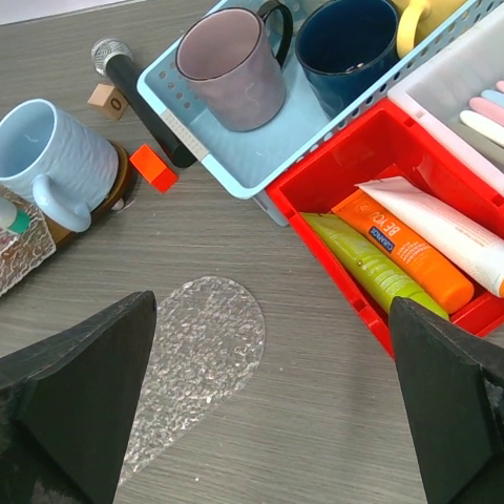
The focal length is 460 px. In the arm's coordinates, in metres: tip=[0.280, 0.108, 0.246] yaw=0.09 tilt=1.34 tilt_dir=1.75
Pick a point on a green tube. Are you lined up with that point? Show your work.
Green tube: pixel (370, 264)
Spot straight below the gripper: (379, 397)
Error right in the image ≈ 0.010 m
Error up in the image ≈ 0.084 m
Image right, in the arm's axes = (cos(yaw), sin(yaw)) = (cos(0.09), sin(0.09)) = (0.996, 0.090)
Image up, in the arm's axes = (-sin(yaw), cos(yaw)) = (-0.090, 0.996)
Move = error right · image right + error up · image up = 0.010 · (0.996, 0.090) + 0.084 · (-0.090, 0.996) = (0.002, 0.085) m
Target = tip + move = (0.280, 0.108) + (0.002, 0.085) = (0.282, 0.193) m
Length of the move = √(0.002² + 0.085²) = 0.085 m
Lined up (within 0.02 m)? 0.085 ≥ 0.02, so no
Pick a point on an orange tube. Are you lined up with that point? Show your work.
Orange tube: pixel (402, 251)
Spot straight below the gripper: (379, 397)
Error right in the image ≈ 0.033 m
Error up in the image ≈ 0.096 m
Image right, in the arm's axes = (cos(yaw), sin(yaw)) = (cos(0.09), sin(0.09)) = (0.996, 0.090)
Image up, in the arm's axes = (-sin(yaw), cos(yaw)) = (-0.090, 0.996)
Move = error right · image right + error up · image up = 0.033 · (0.996, 0.090) + 0.096 · (-0.090, 0.996) = (0.024, 0.099) m
Target = tip + move = (0.280, 0.108) + (0.024, 0.099) = (0.304, 0.207) m
Length of the move = √(0.024² + 0.099²) = 0.102 m
Lined up (within 0.02 m)? 0.102 ≥ 0.02, so no
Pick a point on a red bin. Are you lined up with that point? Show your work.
Red bin: pixel (323, 173)
Spot straight below the gripper: (379, 397)
Error right in the image ≈ -0.021 m
Error up in the image ≈ 0.168 m
Image right, in the arm's axes = (cos(yaw), sin(yaw)) = (cos(0.09), sin(0.09)) = (0.996, 0.090)
Image up, in the arm's axes = (-sin(yaw), cos(yaw)) = (-0.090, 0.996)
Move = error right · image right + error up · image up = -0.021 · (0.996, 0.090) + 0.168 · (-0.090, 0.996) = (-0.036, 0.165) m
Target = tip + move = (0.280, 0.108) + (-0.036, 0.165) = (0.244, 0.273) m
Length of the move = √((-0.036)² + 0.165²) = 0.169 m
Lined up (within 0.02 m)? 0.169 ≥ 0.02, so no
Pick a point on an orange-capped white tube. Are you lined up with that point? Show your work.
Orange-capped white tube: pixel (450, 232)
Spot straight below the gripper: (379, 397)
Error right in the image ≈ 0.067 m
Error up in the image ≈ 0.098 m
Image right, in the arm's axes = (cos(yaw), sin(yaw)) = (cos(0.09), sin(0.09)) = (0.996, 0.090)
Image up, in the arm's axes = (-sin(yaw), cos(yaw)) = (-0.090, 0.996)
Move = error right · image right + error up · image up = 0.067 · (0.996, 0.090) + 0.098 · (-0.090, 0.996) = (0.058, 0.104) m
Target = tip + move = (0.280, 0.108) + (0.058, 0.104) = (0.338, 0.212) m
Length of the move = √(0.058² + 0.104²) = 0.119 m
Lined up (within 0.02 m)? 0.119 ≥ 0.02, so no
